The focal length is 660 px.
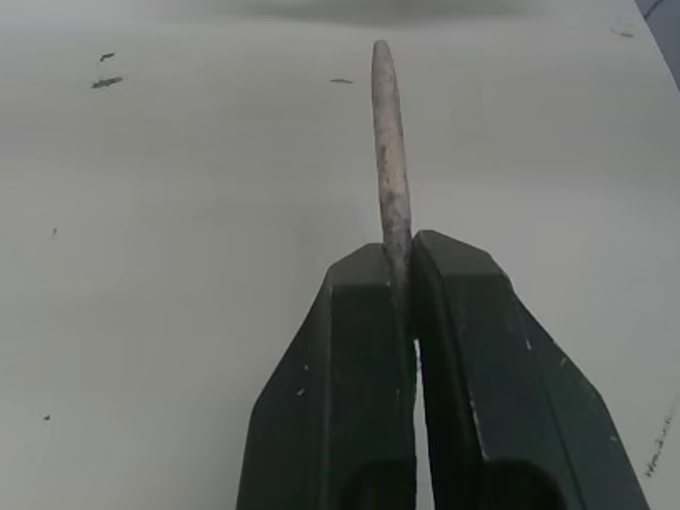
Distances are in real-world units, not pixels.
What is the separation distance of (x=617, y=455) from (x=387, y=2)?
0.168 m

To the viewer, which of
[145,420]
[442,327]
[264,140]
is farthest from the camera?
[264,140]

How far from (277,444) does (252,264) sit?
0.271 feet

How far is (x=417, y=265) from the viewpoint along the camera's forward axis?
9.0 centimetres

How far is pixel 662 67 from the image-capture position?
0.652 feet

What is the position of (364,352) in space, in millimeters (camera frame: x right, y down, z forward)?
(3, 10, 71)

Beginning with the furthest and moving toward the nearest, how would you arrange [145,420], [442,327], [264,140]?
[264,140] → [145,420] → [442,327]

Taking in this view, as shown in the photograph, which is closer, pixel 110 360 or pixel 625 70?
pixel 110 360

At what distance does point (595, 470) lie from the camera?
6.2 centimetres

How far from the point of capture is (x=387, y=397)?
6.6 cm

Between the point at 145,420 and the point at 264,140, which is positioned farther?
the point at 264,140

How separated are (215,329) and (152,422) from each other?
0.022 metres

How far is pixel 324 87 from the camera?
0.177 metres

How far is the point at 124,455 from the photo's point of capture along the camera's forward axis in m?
0.122

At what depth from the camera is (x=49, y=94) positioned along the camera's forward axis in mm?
166

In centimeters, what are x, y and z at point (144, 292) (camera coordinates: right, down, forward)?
(-4.1, 0.8, 13.9)

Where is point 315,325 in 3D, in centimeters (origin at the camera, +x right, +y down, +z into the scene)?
(-0.3, 0.8, 7.7)

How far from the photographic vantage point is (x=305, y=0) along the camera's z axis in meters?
0.196

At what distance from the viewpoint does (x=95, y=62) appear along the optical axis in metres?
0.174

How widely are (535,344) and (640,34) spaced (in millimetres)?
175

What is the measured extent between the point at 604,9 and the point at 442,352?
0.602ft

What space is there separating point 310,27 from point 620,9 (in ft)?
0.348

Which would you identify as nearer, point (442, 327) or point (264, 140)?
point (442, 327)
